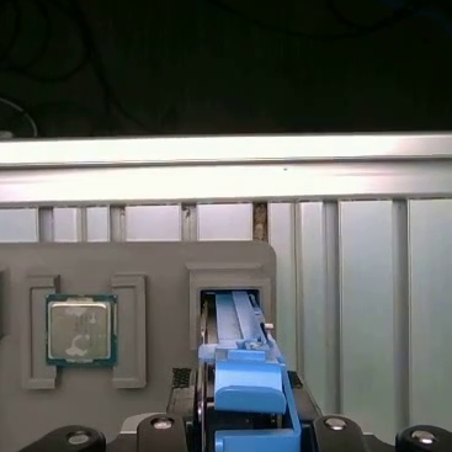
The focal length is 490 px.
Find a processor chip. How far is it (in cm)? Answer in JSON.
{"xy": [80, 322], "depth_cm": 25.3}
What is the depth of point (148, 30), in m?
1.087
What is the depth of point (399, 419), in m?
0.279
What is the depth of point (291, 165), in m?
0.277
